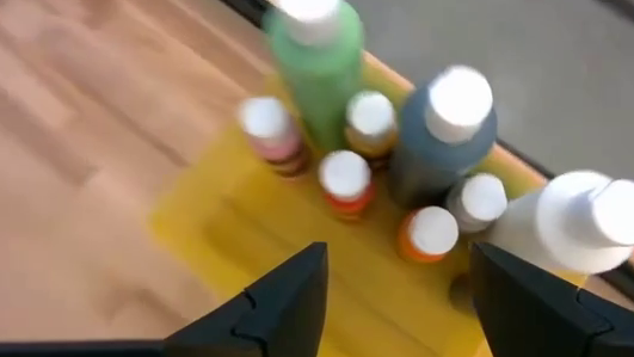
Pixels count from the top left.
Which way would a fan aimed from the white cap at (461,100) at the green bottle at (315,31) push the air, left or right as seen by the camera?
Left.
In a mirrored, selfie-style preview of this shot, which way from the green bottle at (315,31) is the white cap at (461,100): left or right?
Left.
